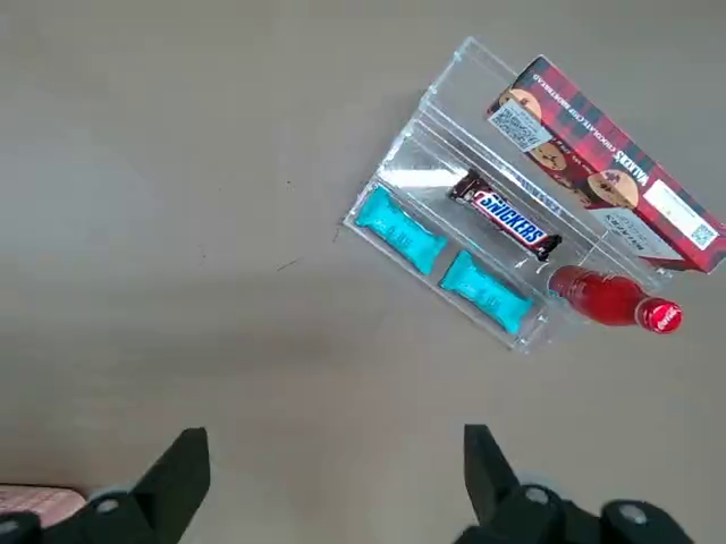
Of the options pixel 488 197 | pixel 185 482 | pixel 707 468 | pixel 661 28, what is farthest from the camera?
pixel 707 468

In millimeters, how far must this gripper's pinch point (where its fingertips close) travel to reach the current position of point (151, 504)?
66

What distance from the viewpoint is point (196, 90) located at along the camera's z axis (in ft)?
1.941

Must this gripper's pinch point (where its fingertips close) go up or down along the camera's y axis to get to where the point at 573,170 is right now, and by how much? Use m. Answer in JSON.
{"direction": "up", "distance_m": 0.149}

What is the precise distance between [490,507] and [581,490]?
2.225 feet

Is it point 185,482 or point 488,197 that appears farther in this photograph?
point 488,197

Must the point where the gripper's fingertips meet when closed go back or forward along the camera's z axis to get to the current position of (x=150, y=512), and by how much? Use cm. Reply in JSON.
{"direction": "back", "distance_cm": 5.1}

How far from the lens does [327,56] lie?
585 millimetres

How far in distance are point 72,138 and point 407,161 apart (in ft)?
1.518

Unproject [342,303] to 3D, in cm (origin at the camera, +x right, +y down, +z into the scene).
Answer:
(-3.2, 4.2, 62.6)

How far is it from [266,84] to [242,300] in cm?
30.0

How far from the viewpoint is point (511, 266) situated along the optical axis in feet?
1.942

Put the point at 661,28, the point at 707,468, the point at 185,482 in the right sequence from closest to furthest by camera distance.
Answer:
the point at 185,482, the point at 661,28, the point at 707,468

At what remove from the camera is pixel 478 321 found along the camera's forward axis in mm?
625

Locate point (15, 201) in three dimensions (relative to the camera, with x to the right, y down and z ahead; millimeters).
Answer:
(-490, -102, 612)

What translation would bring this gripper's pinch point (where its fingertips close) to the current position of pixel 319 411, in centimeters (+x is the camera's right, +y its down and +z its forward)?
(-5.8, 14.9, 49.1)

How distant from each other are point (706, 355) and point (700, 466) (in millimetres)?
170

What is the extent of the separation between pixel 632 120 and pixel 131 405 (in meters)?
0.818

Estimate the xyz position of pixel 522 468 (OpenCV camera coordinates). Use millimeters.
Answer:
(236, 292, 653)

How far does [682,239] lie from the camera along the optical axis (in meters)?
0.375

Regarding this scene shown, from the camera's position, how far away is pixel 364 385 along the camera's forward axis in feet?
2.102

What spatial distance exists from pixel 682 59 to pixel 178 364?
2.663 ft

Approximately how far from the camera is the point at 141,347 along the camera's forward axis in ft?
2.088

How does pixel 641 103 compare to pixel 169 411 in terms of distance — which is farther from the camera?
pixel 169 411

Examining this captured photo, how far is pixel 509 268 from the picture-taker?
593 millimetres

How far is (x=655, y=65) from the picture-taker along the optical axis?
58.1cm

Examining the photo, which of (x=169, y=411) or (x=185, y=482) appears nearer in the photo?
(x=185, y=482)
